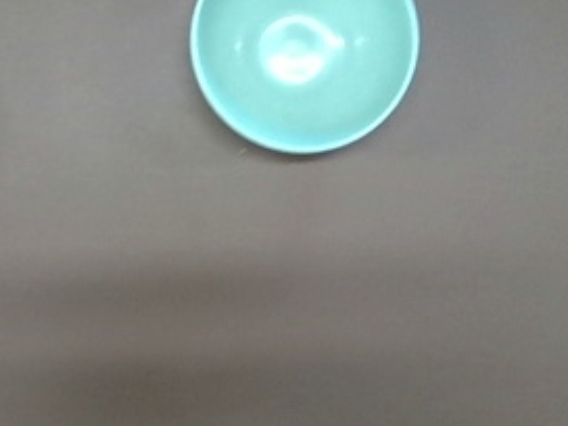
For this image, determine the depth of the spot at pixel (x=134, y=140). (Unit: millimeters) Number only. 532
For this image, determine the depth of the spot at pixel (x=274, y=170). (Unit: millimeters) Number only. 542
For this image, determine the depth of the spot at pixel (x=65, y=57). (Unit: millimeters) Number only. 523
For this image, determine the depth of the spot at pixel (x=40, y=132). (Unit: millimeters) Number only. 524
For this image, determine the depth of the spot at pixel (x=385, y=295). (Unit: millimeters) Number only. 555
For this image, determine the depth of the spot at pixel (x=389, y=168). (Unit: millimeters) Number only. 550
